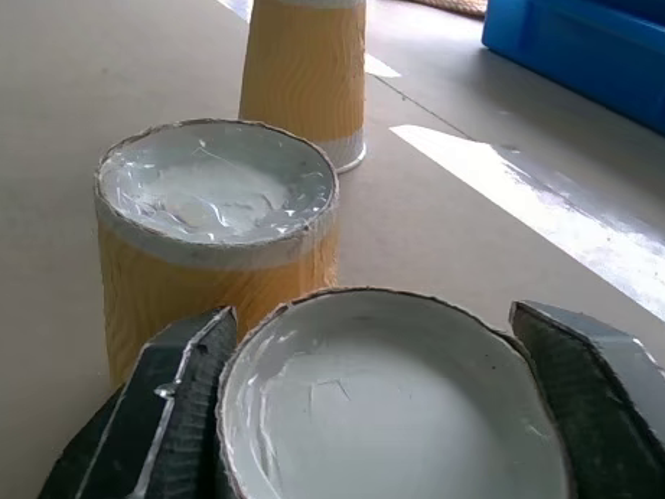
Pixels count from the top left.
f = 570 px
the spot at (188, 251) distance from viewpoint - 4 inches.
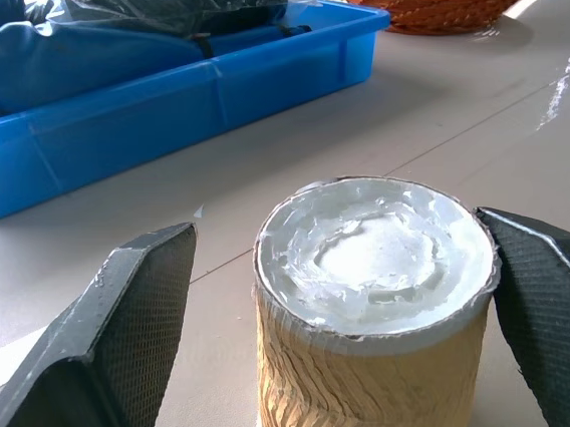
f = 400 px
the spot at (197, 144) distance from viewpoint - 13 inches.
